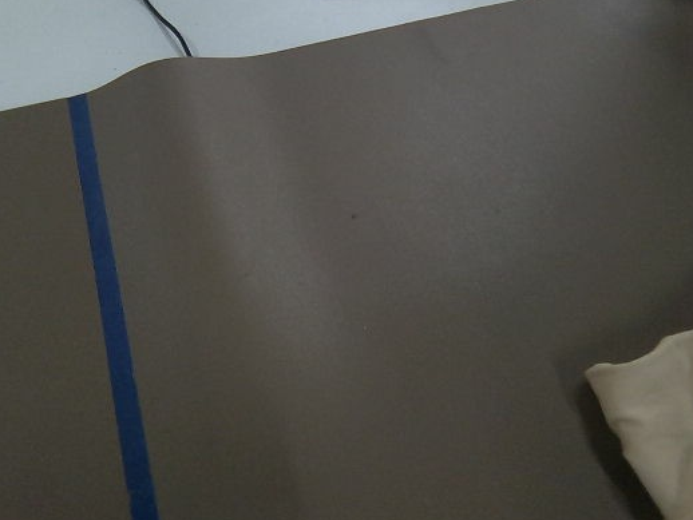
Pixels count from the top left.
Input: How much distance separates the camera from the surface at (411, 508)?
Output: approximately 244 millimetres
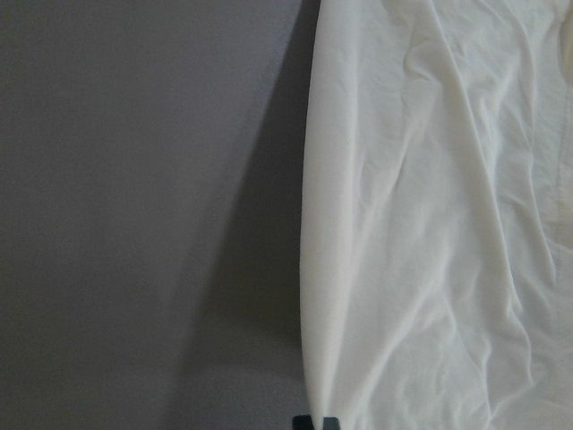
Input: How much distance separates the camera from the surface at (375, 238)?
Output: approximately 249 millimetres
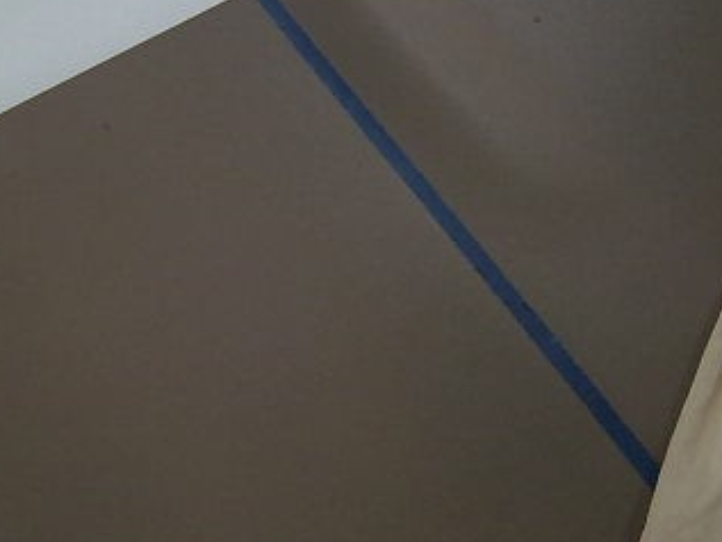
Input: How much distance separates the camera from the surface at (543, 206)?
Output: approximately 572 millimetres
